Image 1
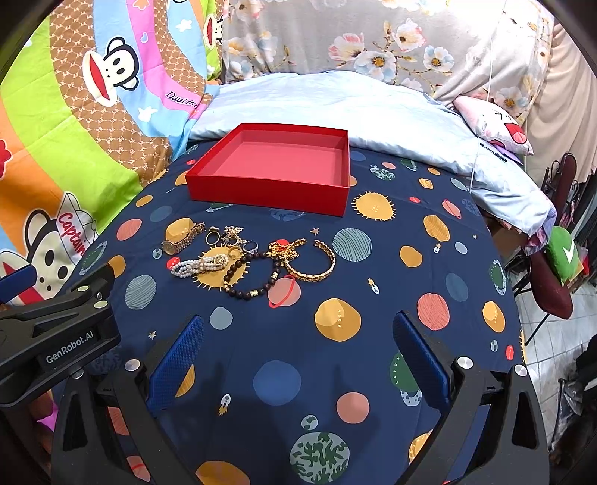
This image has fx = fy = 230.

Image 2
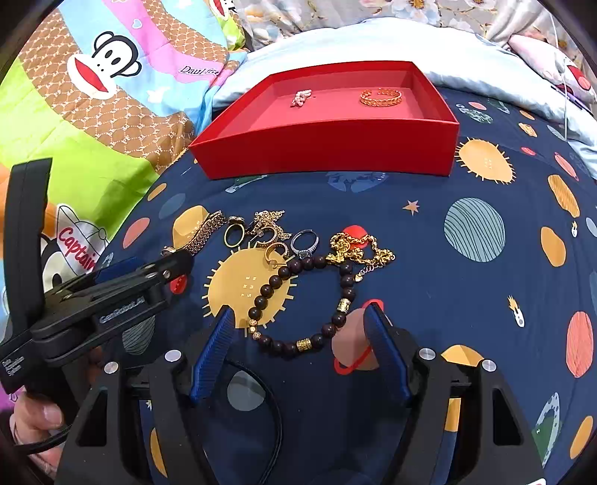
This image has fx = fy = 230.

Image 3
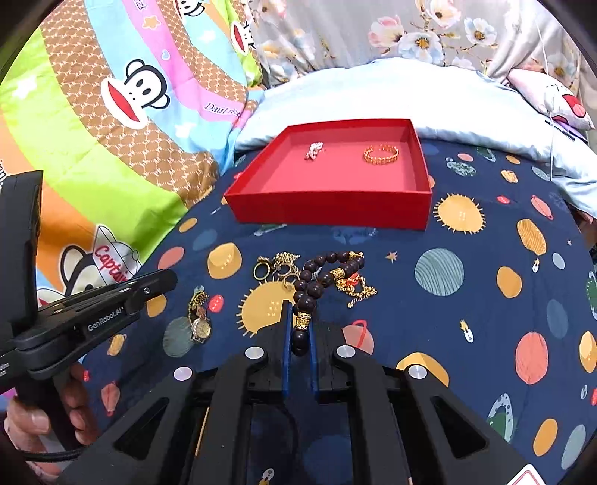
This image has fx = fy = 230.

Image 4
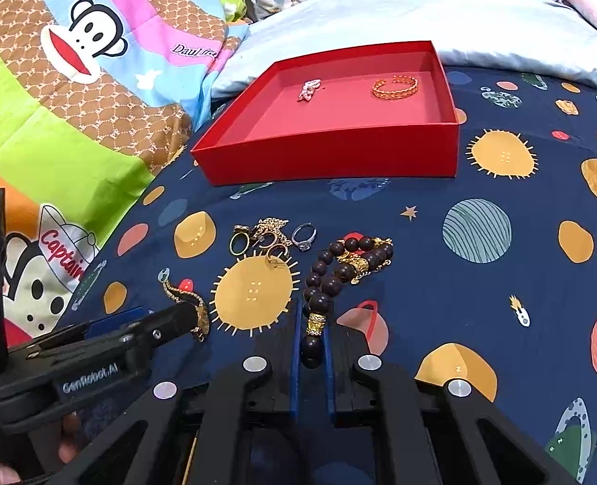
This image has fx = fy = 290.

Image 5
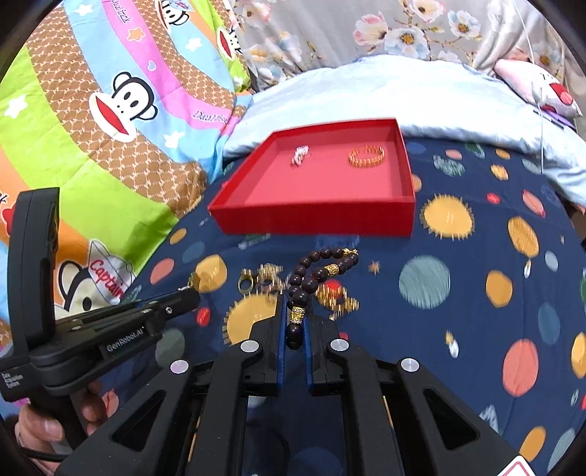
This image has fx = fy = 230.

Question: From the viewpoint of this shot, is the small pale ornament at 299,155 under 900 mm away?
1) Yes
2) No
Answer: 1)

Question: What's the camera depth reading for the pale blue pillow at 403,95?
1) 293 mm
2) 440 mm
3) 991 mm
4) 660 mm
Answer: 2)

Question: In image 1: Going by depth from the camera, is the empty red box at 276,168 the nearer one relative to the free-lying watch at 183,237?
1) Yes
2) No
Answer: 2)

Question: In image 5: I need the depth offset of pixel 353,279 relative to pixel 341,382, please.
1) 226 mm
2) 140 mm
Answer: 2)

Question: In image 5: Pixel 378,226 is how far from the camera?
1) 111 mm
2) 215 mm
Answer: 2)

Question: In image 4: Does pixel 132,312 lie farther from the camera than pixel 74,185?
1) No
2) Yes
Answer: 1)

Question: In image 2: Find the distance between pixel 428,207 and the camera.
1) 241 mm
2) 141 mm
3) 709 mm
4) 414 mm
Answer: 2)

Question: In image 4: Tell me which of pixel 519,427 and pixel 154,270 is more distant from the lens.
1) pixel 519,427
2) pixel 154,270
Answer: 2)

